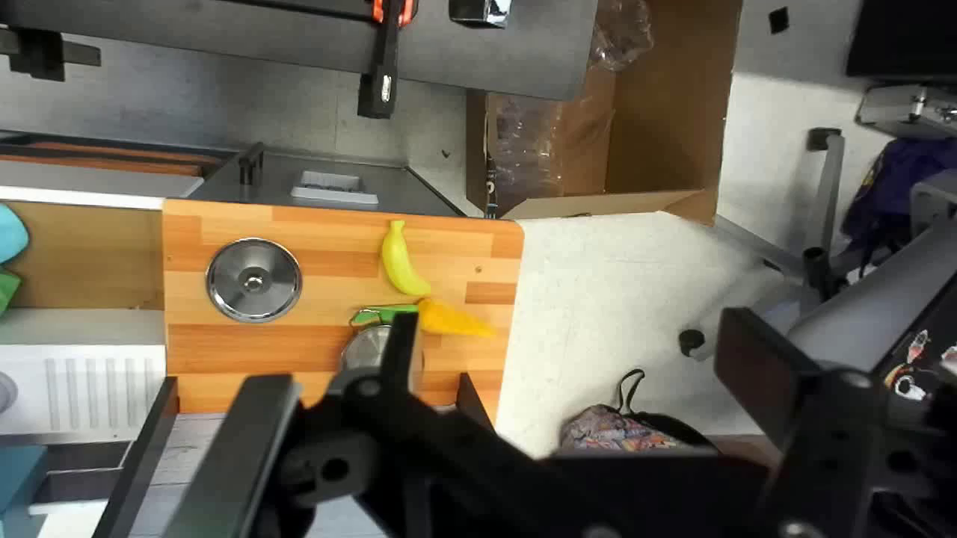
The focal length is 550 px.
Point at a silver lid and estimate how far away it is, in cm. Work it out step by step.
Location: (254, 275)
Endpoints: (254, 237), (254, 322)
Span in pixels = 322 - 237 = 85 px
Real span ≈ 9.1 cm
Distance from the camera = focal length × real span / span in pixels = 550 × 9.1 / 85 = 58.9 cm
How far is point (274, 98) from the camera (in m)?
1.045
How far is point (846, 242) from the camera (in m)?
1.411
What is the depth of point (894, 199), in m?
1.317
